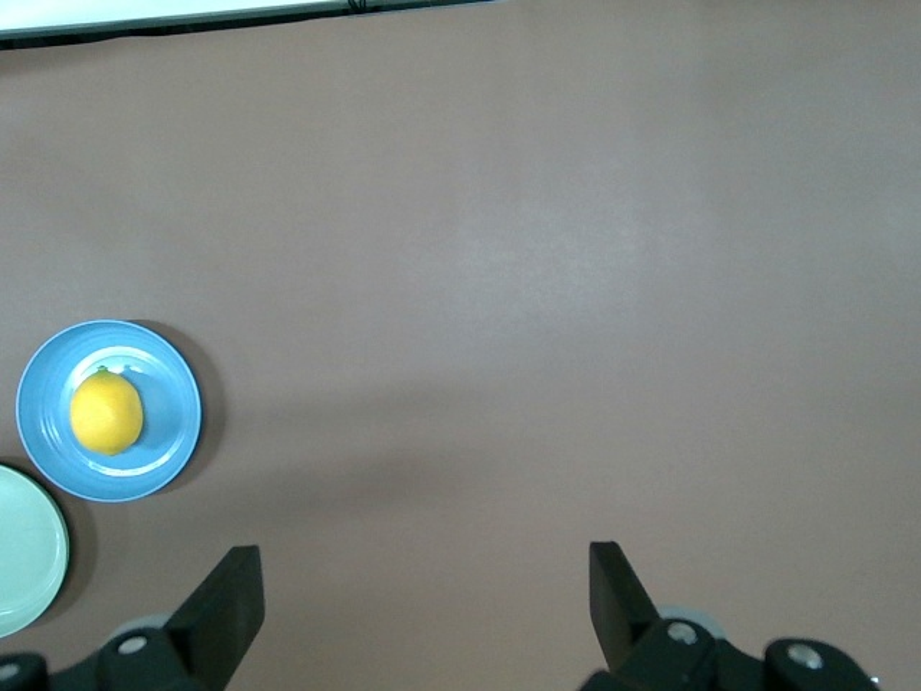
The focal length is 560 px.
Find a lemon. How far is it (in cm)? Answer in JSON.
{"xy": [107, 413], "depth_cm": 55.7}
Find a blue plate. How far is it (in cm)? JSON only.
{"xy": [125, 349], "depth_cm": 60.4}
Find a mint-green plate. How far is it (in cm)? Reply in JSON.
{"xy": [33, 531], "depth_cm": 60.6}
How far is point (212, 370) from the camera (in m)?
0.62
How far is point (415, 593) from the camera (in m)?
0.63
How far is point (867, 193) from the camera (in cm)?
60.6
